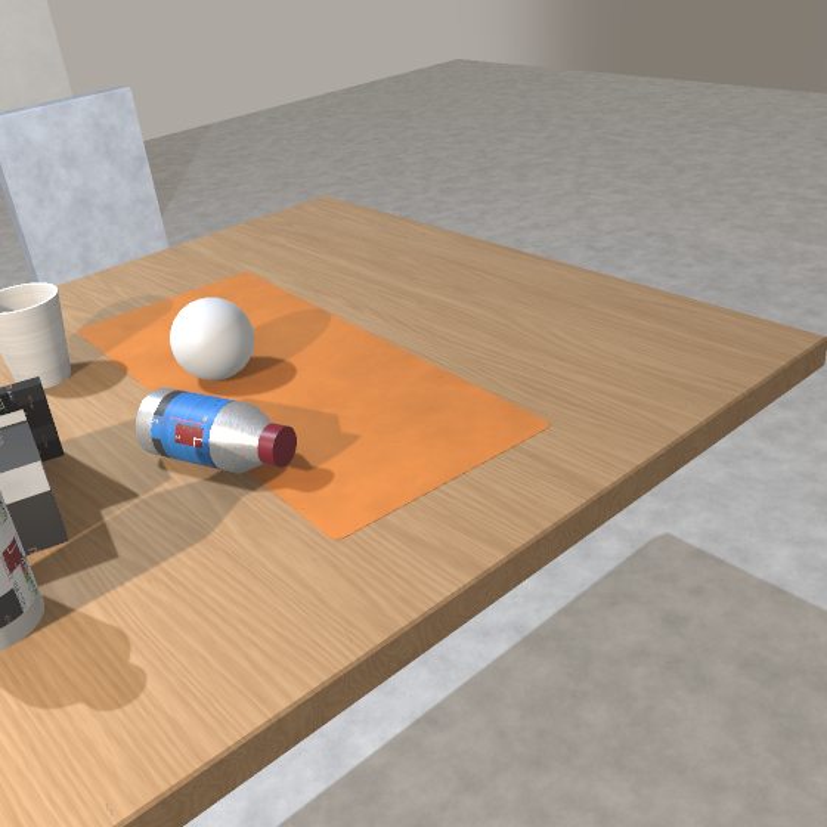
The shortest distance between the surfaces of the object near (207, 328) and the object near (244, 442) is 61mm.
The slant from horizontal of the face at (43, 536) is 90°.
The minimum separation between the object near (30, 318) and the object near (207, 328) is 106mm.
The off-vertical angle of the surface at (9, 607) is 0°.
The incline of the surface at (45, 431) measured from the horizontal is 61°.
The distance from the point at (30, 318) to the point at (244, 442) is 273mm.
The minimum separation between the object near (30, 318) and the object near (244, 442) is 173mm.
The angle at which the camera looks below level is 30°.
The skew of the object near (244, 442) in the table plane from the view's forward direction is 60°.
